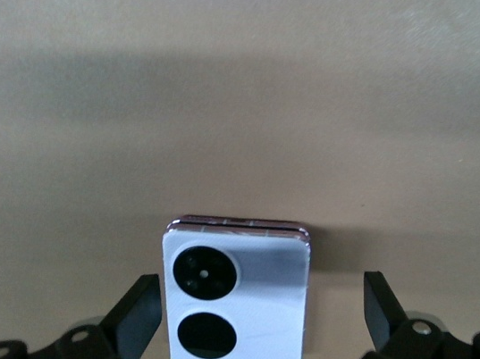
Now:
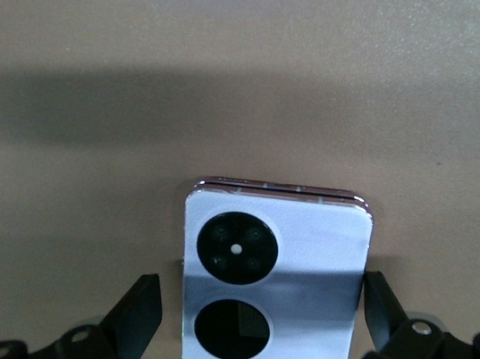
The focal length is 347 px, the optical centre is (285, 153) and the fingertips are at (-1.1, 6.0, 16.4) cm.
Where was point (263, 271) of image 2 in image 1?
[227, 290]
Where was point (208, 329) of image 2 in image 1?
[189, 335]
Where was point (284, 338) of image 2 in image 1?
[249, 339]
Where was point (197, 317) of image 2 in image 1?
[179, 326]
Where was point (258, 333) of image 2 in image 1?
[228, 337]
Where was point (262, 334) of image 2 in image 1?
[231, 337]
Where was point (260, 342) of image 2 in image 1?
[230, 343]
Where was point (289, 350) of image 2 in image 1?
[253, 349]
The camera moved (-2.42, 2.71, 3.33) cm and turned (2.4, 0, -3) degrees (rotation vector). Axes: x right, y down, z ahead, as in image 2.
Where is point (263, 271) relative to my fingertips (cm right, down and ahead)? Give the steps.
Match in image 1: (227, 290)
Lens distortion: small
Corrected for the turn = (227, 290) rotated by (-2.4, 0, 3) degrees = (218, 304)
Parallax in x = 218 - 263 = -45 px
Pixels from centre = 218 - 285 = -67 px
Depth = (focal length * move right - pixels from centre * move ahead) / parallax = (347 * (-2.42) - (-67) * 3.33) / (-45) = (-839.74 - (-223.11)) / (-45) = -616.63 / (-45) = 13.7 cm
Right of the camera = (x - centre x) * depth / focal length = (263 - 285) * 13.7 / 347 = -0.9 cm
Down from the camera = (y - centre y) * depth / focal length = (271 - 153) * 13.7 / 347 = 4.7 cm
From the fingertips = (right, down, depth) - fingertips = (-0.9, 4.7, 13.7) - (-1.1, 6.0, 16.4) = (0.2, -1.3, -2.7) cm
Between the fingers? maybe
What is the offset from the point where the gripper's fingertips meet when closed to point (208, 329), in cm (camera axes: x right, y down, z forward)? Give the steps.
Match in image 1: (189, 335)
Lens distortion: small
Corrected for the turn = (189, 335) rotated by (-2.4, 0, 3) degrees = (177, 348)
Parallax in x = 177 - 208 = -31 px
Pixels from centre = 177 - 285 = -108 px
Depth = (focal length * move right - pixels from centre * move ahead) / parallax = (347 * (-2.42) - (-108) * 3.33) / (-31) = (-839.74 - (-359.64)) / (-31) = -480.1 / (-31) = 15.5 cm
Right of the camera: about -3.5 cm
Down from the camera: about 8.0 cm
From the fingertips = (right, down, depth) - fingertips = (-3.5, 8.0, 15.5) - (-1.1, 6.0, 16.4) = (-2.4, 2.0, -0.9) cm
Between the fingers? no
